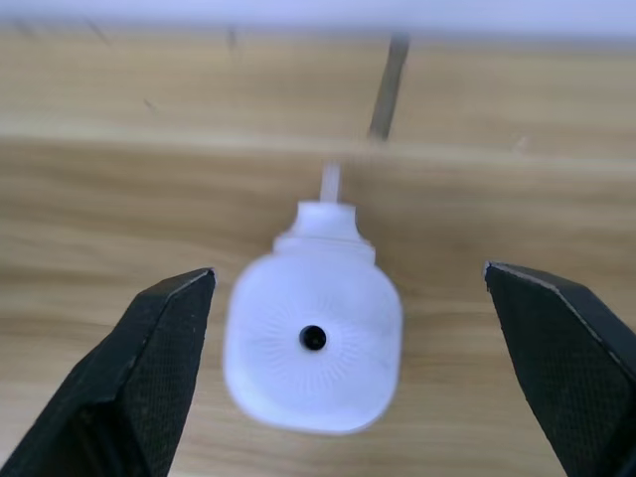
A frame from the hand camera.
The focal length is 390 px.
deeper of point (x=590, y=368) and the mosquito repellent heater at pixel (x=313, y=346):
the mosquito repellent heater at pixel (x=313, y=346)
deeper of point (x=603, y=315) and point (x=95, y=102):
point (x=95, y=102)
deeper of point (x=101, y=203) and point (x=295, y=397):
point (x=101, y=203)
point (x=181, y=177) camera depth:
17.2cm
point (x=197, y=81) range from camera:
17.8cm
